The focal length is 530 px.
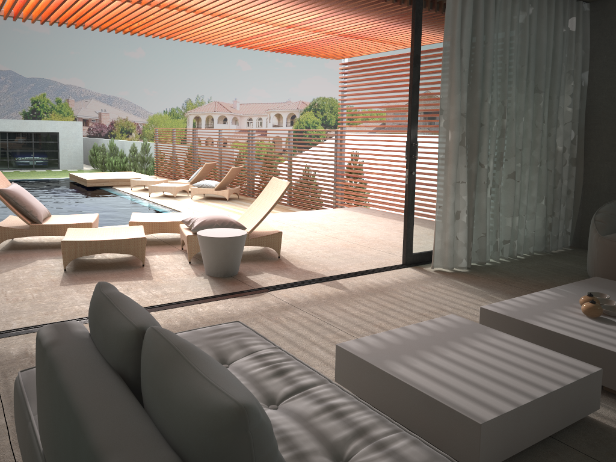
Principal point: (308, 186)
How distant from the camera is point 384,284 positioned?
4.74 metres

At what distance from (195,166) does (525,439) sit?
1509 cm

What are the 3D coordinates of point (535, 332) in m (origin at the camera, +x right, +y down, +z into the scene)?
(1.32, 0.85, 3.08)

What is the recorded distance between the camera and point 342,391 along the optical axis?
192 centimetres

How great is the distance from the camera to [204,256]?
195 inches

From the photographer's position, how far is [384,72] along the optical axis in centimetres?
930

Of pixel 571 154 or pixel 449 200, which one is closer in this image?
pixel 449 200

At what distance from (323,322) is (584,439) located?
70.9 inches

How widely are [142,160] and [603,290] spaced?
21562 millimetres

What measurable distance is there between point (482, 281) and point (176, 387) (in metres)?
4.37

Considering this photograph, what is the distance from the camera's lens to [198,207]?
11631 mm

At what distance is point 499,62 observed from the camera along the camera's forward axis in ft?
18.2

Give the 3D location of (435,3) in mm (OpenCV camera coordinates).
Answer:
(1295, -1849, 5386)

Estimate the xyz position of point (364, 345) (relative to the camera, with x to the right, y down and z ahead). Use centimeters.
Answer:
(29, 82, 273)

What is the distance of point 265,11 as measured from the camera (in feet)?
20.7

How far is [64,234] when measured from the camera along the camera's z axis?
5.96m

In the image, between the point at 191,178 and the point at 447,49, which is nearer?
the point at 447,49

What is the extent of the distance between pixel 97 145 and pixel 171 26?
24846 mm

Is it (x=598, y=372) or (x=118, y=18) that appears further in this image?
(x=118, y=18)

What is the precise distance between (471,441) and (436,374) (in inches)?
15.5

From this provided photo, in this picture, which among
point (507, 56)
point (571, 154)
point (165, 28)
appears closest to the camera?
point (507, 56)

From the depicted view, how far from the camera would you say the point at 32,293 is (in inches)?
171

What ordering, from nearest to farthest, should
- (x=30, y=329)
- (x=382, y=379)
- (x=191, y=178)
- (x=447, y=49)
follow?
(x=382, y=379)
(x=30, y=329)
(x=447, y=49)
(x=191, y=178)
